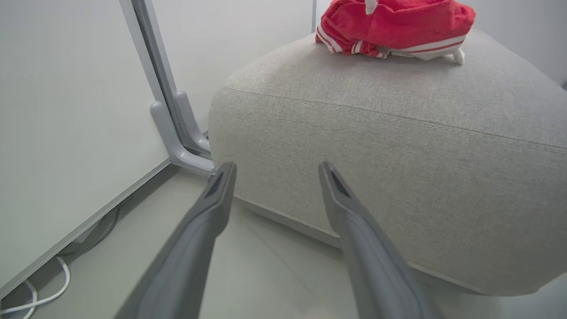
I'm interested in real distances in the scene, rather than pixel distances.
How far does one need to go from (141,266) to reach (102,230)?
0.538ft

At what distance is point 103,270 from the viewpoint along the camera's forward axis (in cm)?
44.6

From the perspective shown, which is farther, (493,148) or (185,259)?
(493,148)

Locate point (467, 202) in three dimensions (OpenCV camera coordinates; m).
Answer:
(0.201, 0.054, 0.230)

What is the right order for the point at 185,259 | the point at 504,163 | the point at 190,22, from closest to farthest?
1. the point at 185,259
2. the point at 504,163
3. the point at 190,22

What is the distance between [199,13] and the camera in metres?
0.594

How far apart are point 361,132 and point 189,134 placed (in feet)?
1.832

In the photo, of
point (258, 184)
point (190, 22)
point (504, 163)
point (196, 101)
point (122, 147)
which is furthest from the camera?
point (196, 101)

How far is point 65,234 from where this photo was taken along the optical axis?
0.421 meters

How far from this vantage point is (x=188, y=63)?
60.6 centimetres

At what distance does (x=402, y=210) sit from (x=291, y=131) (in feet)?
0.577

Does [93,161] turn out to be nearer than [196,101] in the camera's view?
Yes

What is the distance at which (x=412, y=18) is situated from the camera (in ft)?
0.859

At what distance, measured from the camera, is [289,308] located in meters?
0.391

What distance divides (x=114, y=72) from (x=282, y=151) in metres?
0.411

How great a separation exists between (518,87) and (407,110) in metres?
0.144

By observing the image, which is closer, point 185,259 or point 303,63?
point 185,259

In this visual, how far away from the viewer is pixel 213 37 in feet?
2.171

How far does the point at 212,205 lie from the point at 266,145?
25.3 cm

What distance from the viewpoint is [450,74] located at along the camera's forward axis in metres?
0.275

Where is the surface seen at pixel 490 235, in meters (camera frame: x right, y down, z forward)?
(0.233, 0.094, 0.234)

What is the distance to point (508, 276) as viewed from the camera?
0.253 meters

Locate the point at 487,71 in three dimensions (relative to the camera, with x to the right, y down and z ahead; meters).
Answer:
(0.273, -0.110, 0.279)
